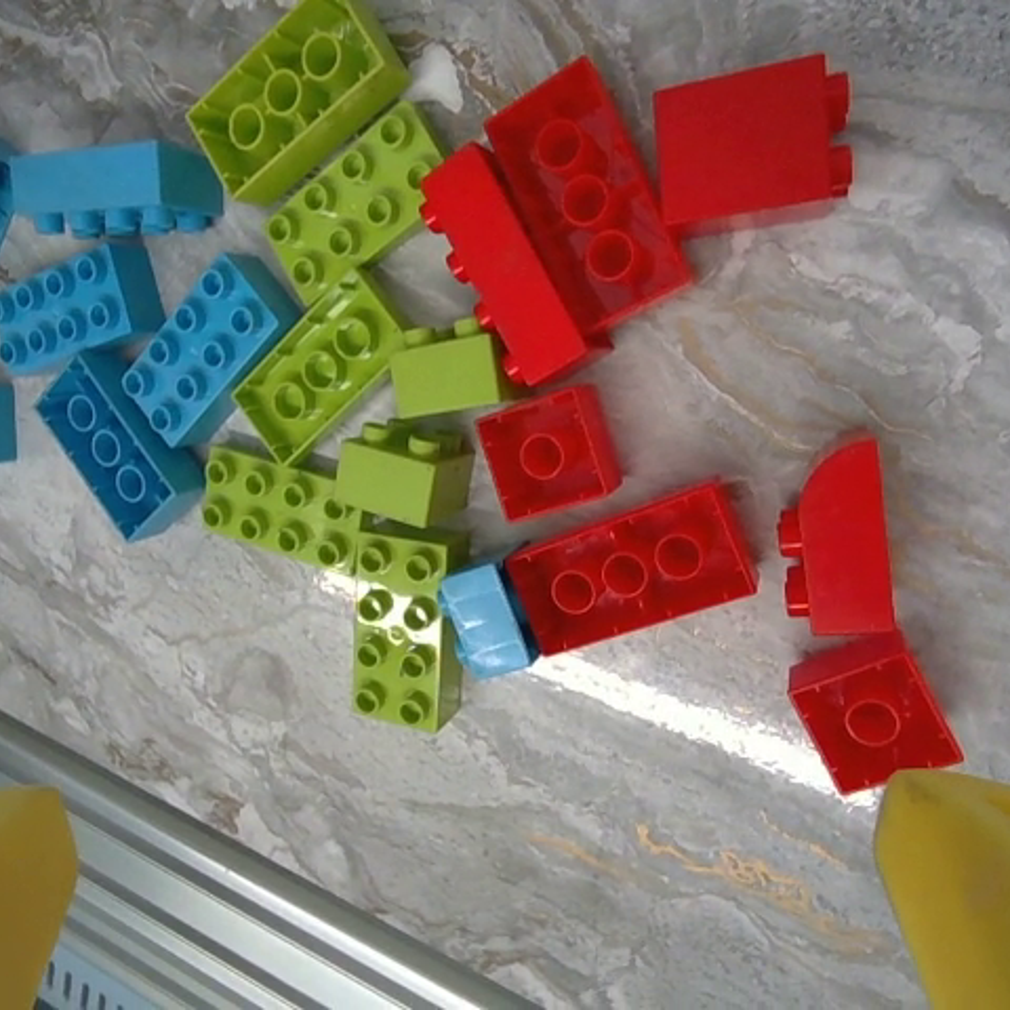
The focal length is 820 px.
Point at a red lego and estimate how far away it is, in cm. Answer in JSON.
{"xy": [745, 137], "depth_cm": 19.1}
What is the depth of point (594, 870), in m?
0.275
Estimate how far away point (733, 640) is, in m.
0.243
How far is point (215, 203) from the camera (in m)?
0.274
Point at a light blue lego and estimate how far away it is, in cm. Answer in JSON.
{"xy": [236, 314], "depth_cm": 26.2}
